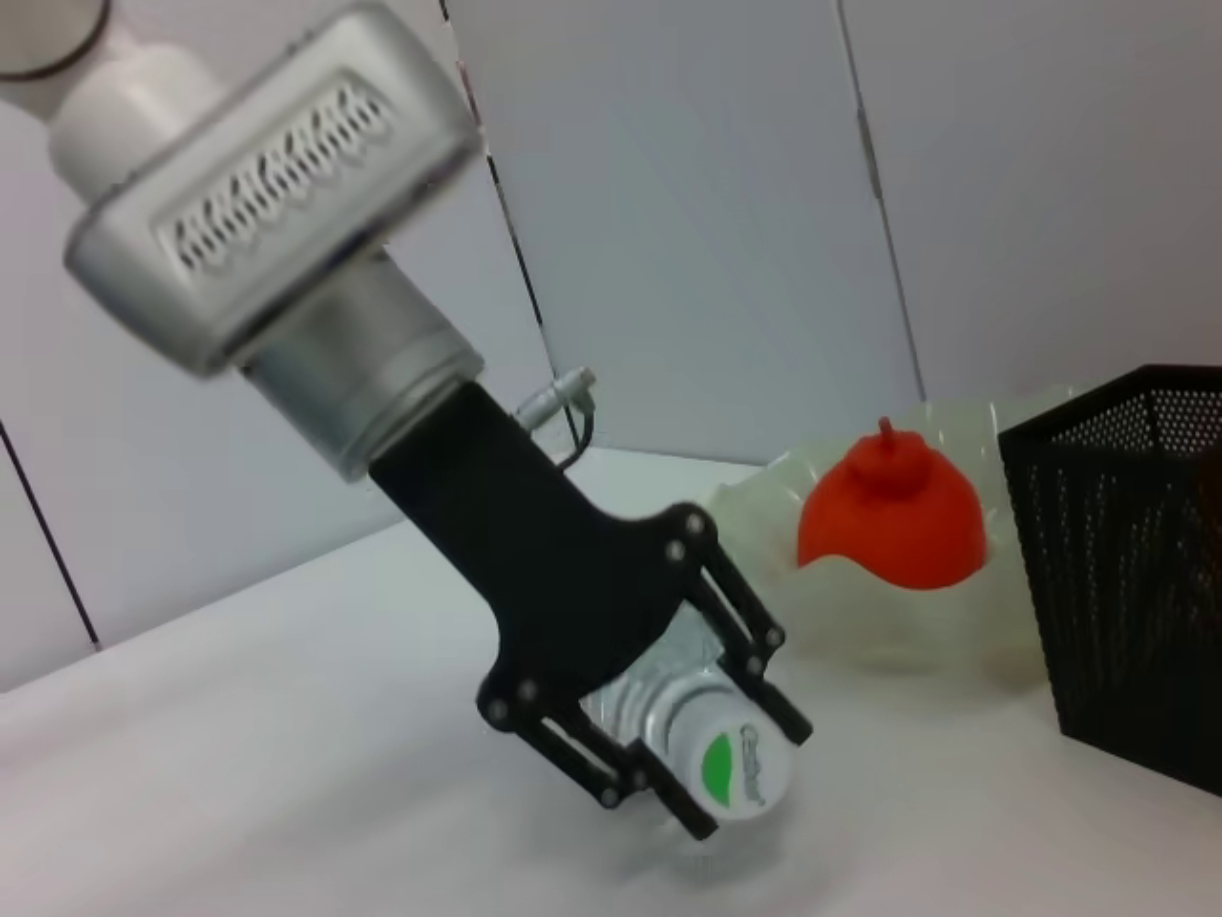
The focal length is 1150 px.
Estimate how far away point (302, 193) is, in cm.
28.1
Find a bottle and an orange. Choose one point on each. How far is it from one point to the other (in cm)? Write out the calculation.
Bottle: at (736, 767), depth ≈ 34.3 cm
Orange: at (888, 526), depth ≈ 50.2 cm
Offset in the image plane ≈ 10.3 cm
Depth offset = 50.2 - 34.3 = 15.9 cm
Distance = sqrt(offset in the image plane^2 + depth offset^2) = sqrt(10.3^2 + 15.9^2) = 18.9 cm
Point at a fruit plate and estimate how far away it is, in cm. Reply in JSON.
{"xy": [856, 621], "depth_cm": 46.1}
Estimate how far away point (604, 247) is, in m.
0.842
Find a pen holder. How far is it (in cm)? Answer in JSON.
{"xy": [1146, 554], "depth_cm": 33.9}
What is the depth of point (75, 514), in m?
0.779
